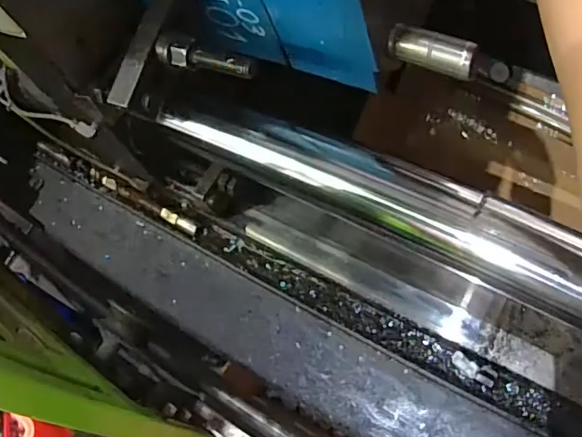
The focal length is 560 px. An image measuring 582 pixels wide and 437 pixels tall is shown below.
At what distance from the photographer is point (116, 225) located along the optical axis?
0.660 m

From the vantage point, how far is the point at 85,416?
316mm

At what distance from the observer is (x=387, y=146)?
2.909 ft

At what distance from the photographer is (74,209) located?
0.691 metres

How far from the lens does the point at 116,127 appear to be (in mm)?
489

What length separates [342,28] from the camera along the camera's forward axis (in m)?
0.387

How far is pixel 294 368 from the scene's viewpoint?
53.2 cm

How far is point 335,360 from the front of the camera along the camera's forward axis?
52.7 cm

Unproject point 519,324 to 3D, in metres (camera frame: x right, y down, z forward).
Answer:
(0.214, 0.097, 0.478)

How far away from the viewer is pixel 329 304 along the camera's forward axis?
0.548m
